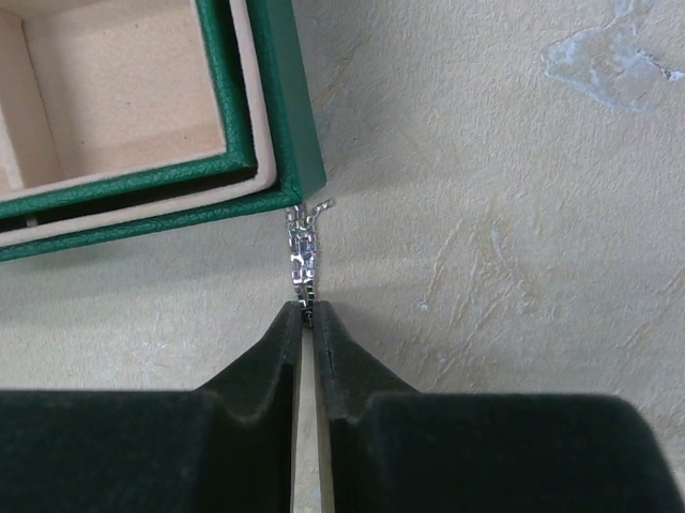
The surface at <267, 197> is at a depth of 9cm.
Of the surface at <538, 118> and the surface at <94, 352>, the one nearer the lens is the surface at <538, 118>.
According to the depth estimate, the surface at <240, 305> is 15cm from the camera.
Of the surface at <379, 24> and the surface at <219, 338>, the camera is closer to the surface at <379, 24>.
